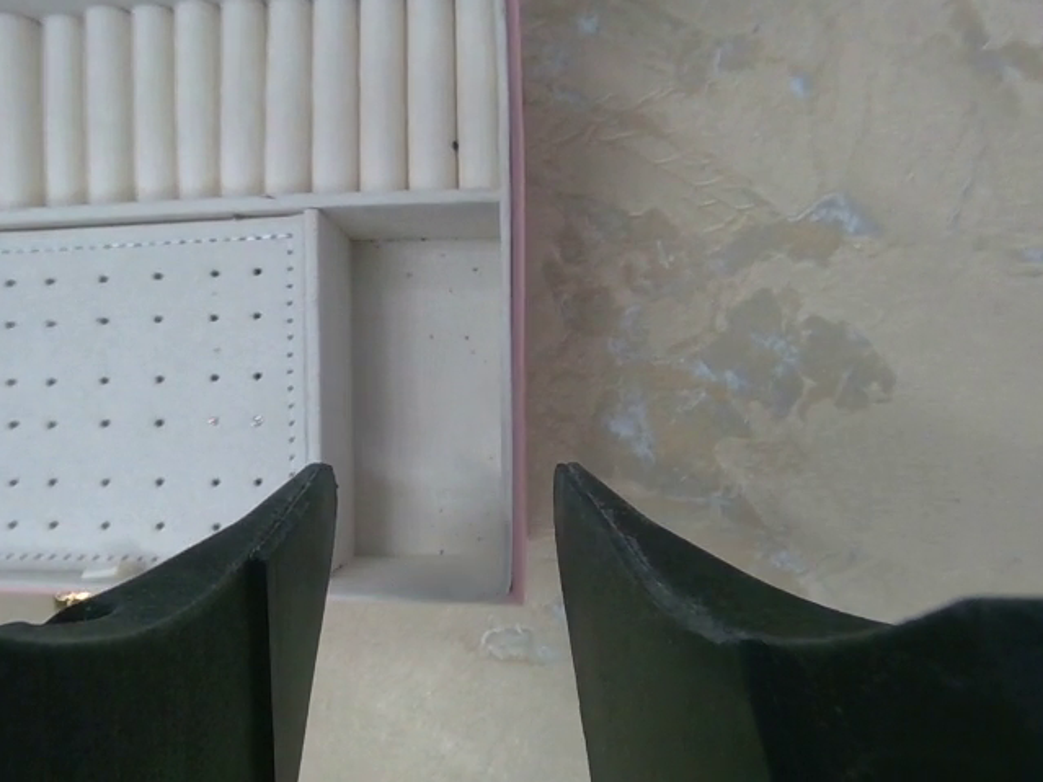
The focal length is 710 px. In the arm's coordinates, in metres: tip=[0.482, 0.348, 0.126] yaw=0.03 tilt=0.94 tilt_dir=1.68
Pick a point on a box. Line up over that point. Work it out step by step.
Box: pixel (54, 376)
Going straight down, the gripper lands at: (467, 463)
Gap right in the picture ~ -0.112 m
Gap up in the picture ~ 0.024 m
Picture right, in the arm's axes = (cos(yaw), sin(yaw)) = (cos(0.03), sin(0.03)) = (1.000, 0.030)
Picture up, in the arm's axes = (-sin(yaw), cos(yaw)) = (-0.030, 1.000)
Move = gap right * picture right + gap up * picture up = -0.112 * (1.000, 0.030) + 0.024 * (-0.030, 1.000) = (-0.113, 0.021) m
Goal = tip + move = (0.482, 0.348) + (-0.113, 0.021) = (0.369, 0.369) m
Distance to move = sqrt((-0.113)**2 + 0.021**2) = 0.115 m
Lined up before the move (within 0.02 m)? 0.115 >= 0.02, so no
